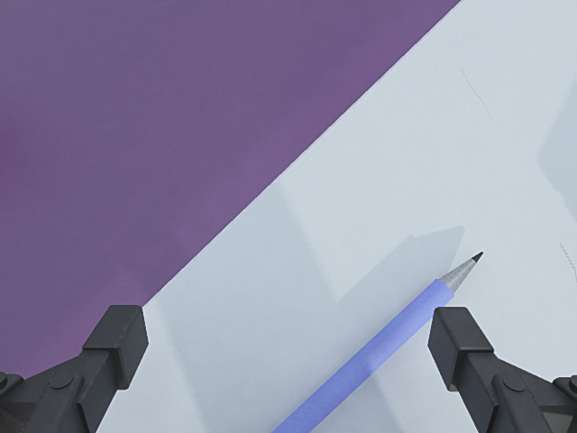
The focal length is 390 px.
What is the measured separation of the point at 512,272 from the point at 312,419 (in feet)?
0.32

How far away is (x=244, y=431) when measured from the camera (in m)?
0.16

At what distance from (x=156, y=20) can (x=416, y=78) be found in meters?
1.59

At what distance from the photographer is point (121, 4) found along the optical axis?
5.162 ft

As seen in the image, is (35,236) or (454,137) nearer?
(454,137)

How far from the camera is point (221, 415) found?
16.2 cm

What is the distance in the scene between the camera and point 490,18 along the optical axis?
0.20 metres

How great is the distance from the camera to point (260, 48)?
4.565 feet

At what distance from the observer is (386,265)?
0.17 m

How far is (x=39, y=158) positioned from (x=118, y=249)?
500 mm

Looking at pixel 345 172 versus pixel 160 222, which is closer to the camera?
pixel 345 172

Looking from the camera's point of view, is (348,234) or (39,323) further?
(39,323)

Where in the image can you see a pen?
(376, 352)

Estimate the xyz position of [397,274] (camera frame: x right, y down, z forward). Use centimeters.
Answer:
(4.6, 2.5, 16.7)

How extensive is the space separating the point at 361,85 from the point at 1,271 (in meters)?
1.33

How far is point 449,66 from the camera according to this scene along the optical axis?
19.1 cm

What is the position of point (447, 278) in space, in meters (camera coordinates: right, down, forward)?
(0.063, 0.024, 0.156)

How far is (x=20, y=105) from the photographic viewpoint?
4.945 feet
